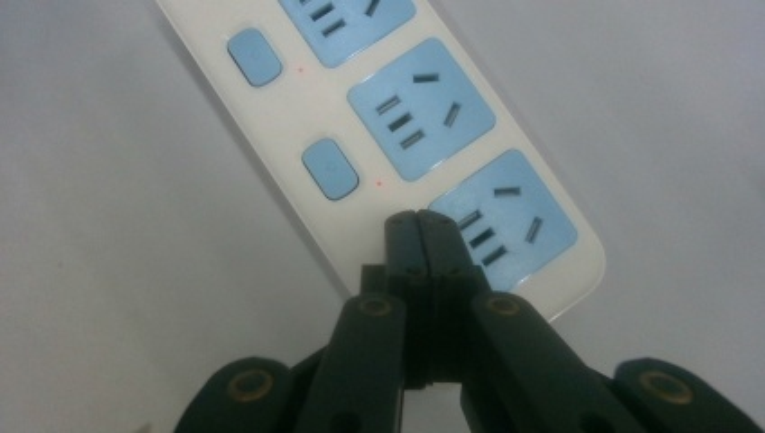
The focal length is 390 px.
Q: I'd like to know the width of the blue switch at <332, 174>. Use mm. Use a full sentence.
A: From the image, the width of the blue switch at <332, 174> is estimated at 11 mm.
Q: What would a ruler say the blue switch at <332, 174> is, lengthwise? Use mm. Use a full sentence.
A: Physically, the blue switch at <332, 174> is about 17 mm in length.
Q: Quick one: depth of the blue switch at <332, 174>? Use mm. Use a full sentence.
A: Looking through the camera, the blue switch at <332, 174> is about 117 mm away.
